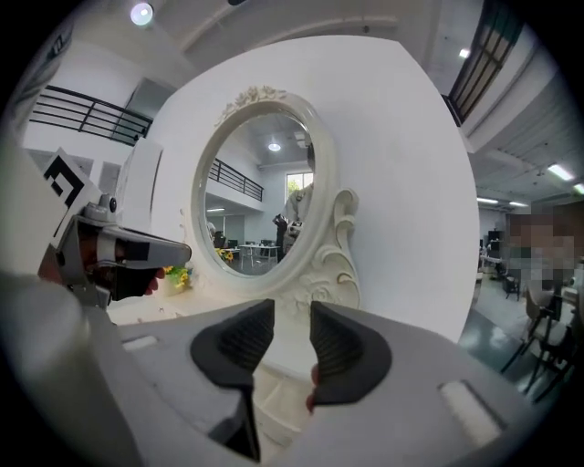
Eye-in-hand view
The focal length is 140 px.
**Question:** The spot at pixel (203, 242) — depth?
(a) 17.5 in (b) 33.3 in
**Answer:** (a)

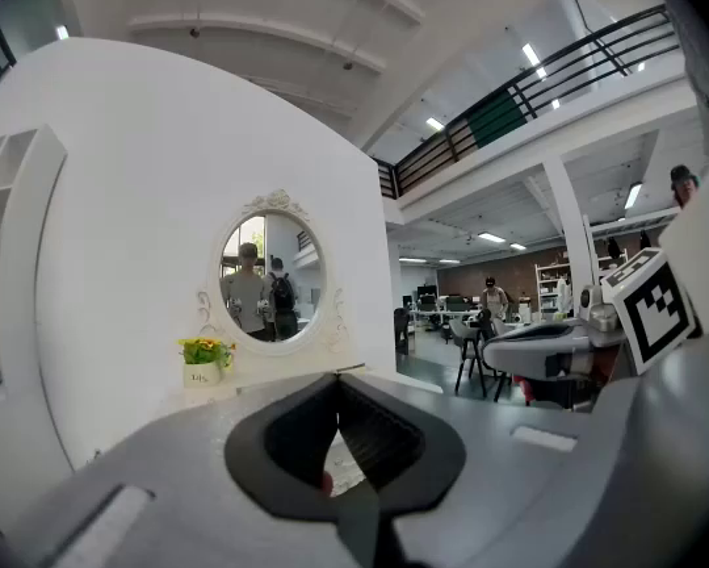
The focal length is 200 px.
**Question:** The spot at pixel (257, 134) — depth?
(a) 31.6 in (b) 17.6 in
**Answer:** (a)

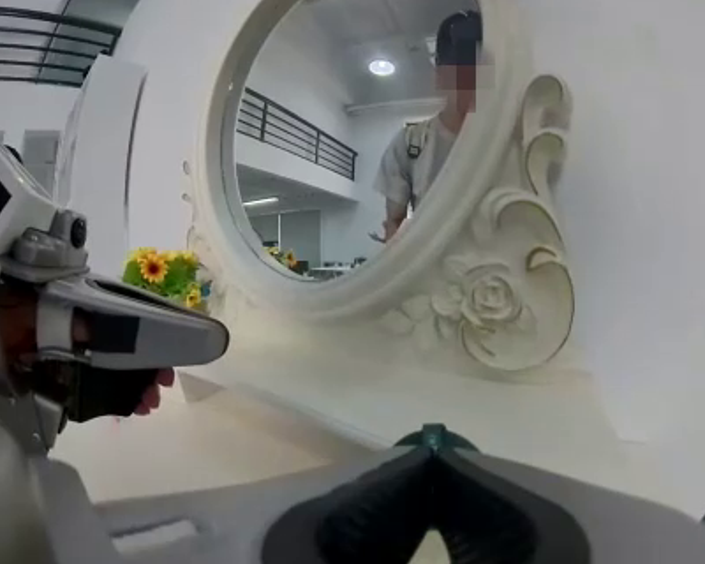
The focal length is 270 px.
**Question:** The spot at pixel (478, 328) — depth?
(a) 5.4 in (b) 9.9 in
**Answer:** (b)

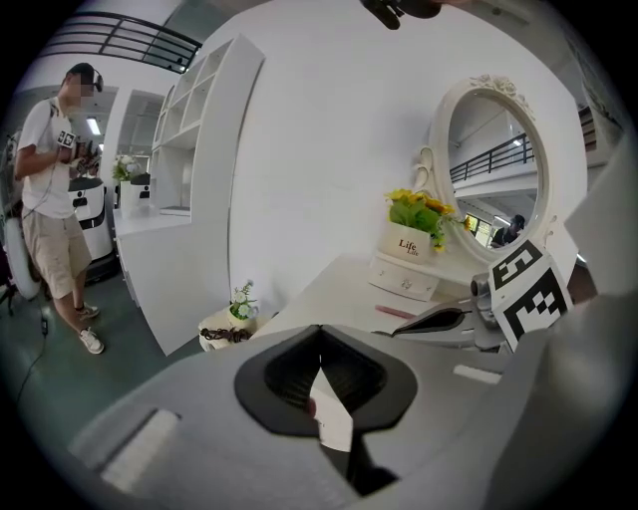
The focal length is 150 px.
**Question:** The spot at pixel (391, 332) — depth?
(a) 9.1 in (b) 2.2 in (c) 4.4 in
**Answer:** (a)

